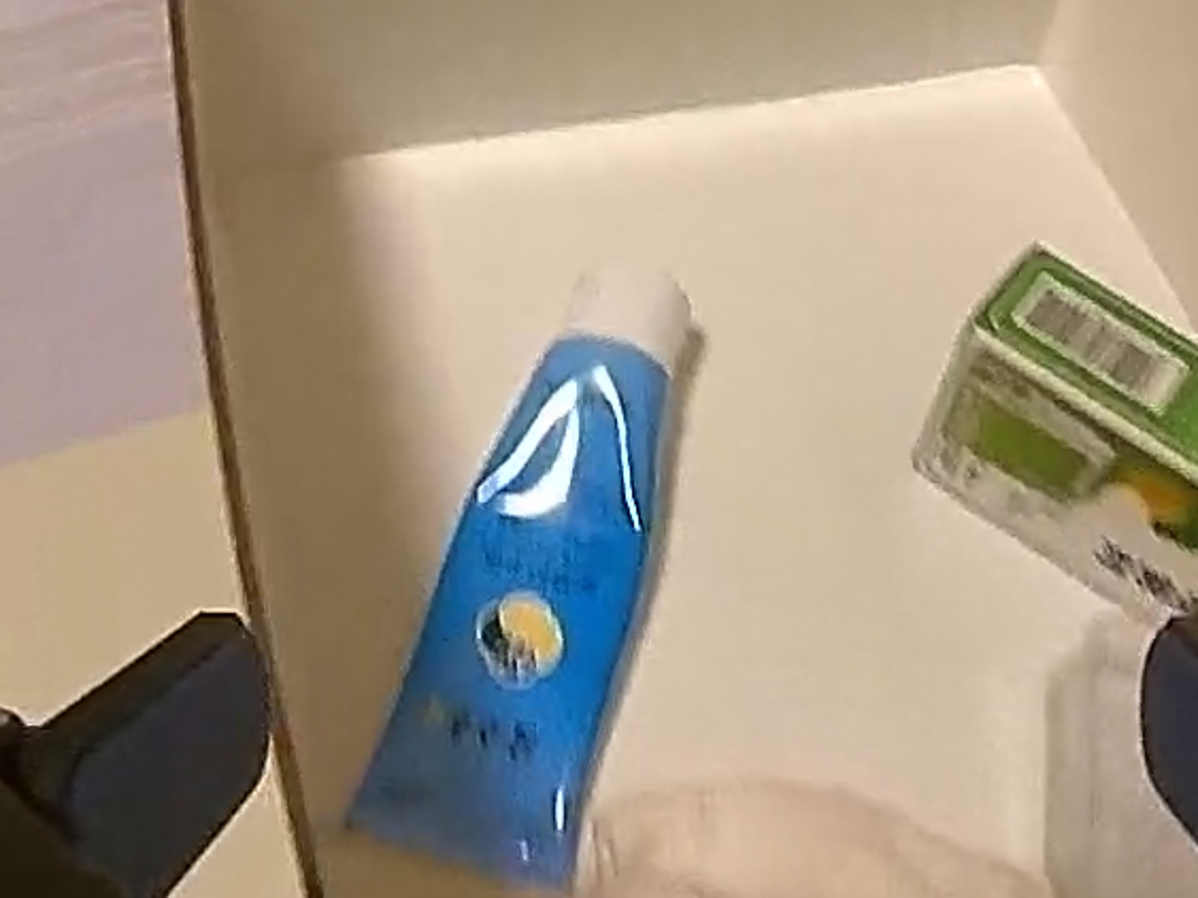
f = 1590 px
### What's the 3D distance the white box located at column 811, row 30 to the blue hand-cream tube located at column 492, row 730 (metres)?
roughly 0.207 m

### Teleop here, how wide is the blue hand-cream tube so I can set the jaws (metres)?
0.042 m or so.

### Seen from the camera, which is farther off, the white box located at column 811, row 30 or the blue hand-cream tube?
It would be the white box.

